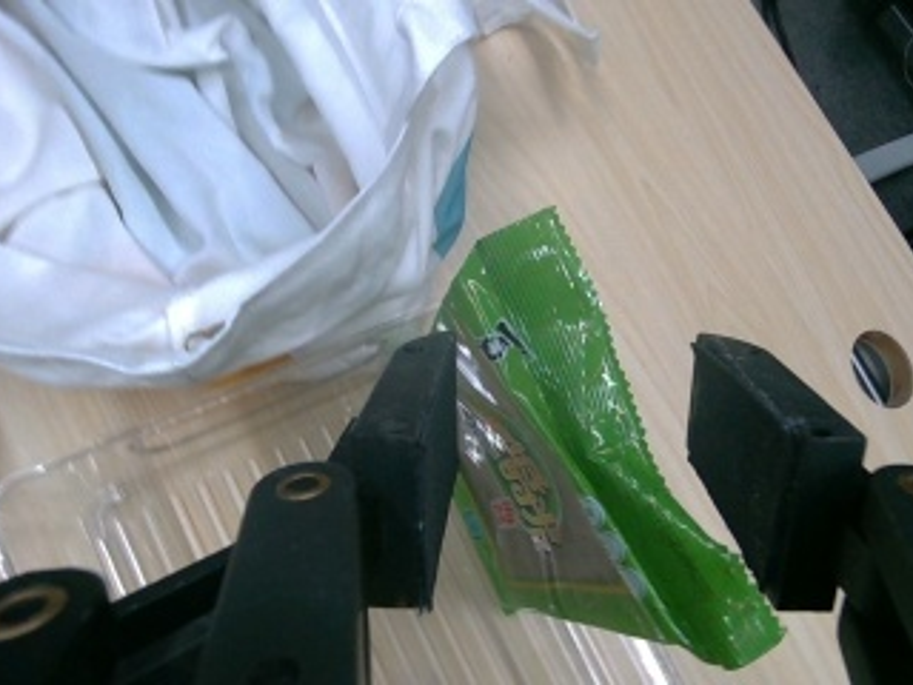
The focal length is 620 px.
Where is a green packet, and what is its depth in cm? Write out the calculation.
Pixel: (560, 429)
Edge pixels: (457, 278), (655, 641)
Span in pixels = sqrt((655 - 457)^2 + (641 - 278)^2) = 413 px
Physical span: about 10.3 cm
Depth = focal length * physical span / span in pixels = 620 * 10.3 / 413 = 15.5 cm
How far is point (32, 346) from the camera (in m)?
0.173
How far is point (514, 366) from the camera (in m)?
0.153
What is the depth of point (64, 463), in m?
0.233
